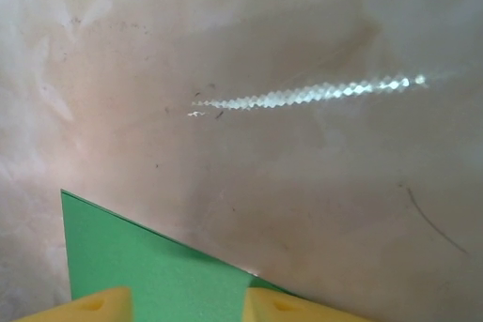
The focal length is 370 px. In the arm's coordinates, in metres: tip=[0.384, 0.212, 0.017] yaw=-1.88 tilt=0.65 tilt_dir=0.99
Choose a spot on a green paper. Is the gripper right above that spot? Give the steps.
Green paper: pixel (169, 283)
Where the gripper would land: (202, 293)
Offset right in the picture ≈ -0.011 m
Offset up in the picture ≈ 0.000 m
Picture right, in the arm's axes = (cos(yaw), sin(yaw)) = (cos(-1.88), sin(-1.88)) = (-0.304, -0.953)
Picture up, in the arm's axes = (-sin(yaw), cos(yaw)) = (0.953, -0.304)
Move = offset right · picture right + offset up · picture up = -0.011 · (-0.304, -0.953) + 0.000 · (0.953, -0.304) = (0.003, 0.010) m
Goal = tip + move = (0.384, 0.212) + (0.003, 0.010) = (0.387, 0.222) m
Length of the move = √(0.003² + 0.010²) = 0.010 m
Lined up (within 0.02 m)? 0.010 < 0.02, so yes
